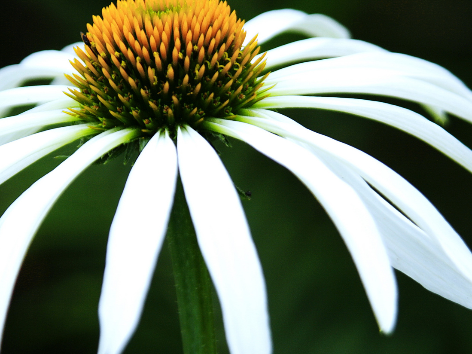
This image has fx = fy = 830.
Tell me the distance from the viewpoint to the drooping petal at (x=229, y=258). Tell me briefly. Close to 3.9 inches.
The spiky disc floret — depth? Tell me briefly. The spiky disc floret sits about 5.6 inches away.
